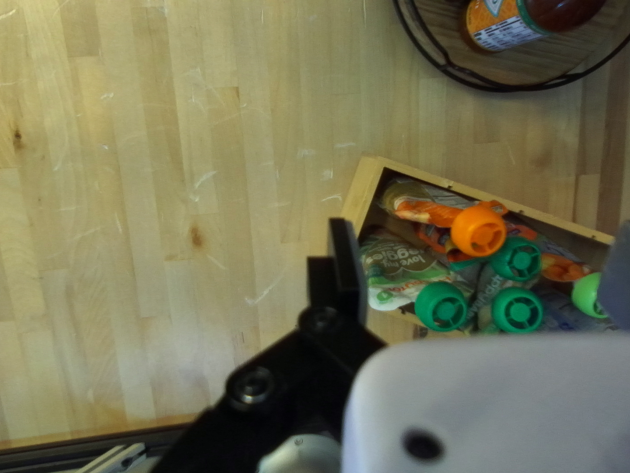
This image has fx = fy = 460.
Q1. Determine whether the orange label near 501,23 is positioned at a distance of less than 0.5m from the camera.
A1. Yes

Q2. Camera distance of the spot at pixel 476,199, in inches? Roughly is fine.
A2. 15in

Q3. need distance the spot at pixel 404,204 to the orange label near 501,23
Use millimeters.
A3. 145mm

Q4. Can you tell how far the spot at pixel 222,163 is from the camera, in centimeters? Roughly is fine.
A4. 42cm

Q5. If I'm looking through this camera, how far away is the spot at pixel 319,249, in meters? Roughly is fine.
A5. 0.46m

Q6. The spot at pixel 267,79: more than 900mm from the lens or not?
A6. No

